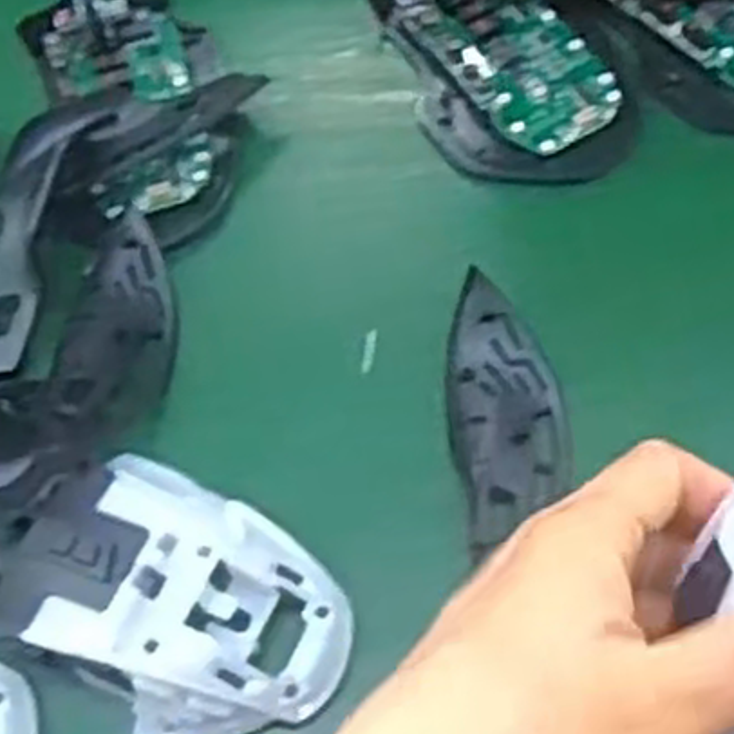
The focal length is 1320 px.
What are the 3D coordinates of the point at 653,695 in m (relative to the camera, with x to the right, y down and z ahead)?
(0.056, 0.064, 0.258)

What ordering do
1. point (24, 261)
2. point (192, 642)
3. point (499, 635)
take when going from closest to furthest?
point (499, 635)
point (192, 642)
point (24, 261)

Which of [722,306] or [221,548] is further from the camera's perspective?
[722,306]

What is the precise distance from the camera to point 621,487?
11.81 inches

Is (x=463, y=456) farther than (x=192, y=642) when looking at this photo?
Yes

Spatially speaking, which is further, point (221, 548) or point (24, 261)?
point (24, 261)

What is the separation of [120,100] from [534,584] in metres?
0.26

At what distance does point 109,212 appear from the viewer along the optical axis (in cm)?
45.2

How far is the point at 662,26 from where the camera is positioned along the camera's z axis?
1.518 feet

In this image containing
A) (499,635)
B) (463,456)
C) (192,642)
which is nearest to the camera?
(499,635)

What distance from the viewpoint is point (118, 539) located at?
0.37 m

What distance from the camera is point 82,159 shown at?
1.488ft

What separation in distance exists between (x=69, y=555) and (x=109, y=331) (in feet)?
0.28

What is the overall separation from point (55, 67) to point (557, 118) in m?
0.18

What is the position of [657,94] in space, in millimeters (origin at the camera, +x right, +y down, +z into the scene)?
(103, -96, 457)

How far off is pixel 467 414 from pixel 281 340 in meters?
0.07

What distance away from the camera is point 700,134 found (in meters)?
0.45

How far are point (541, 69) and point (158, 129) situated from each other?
0.448ft

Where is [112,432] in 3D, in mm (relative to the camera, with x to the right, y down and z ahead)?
(-76, 20, 406)

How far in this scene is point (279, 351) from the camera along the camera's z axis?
16.88 inches

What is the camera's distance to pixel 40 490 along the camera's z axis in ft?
1.32

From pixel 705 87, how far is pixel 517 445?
0.16 meters

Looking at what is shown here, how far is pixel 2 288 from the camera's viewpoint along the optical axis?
44.3cm
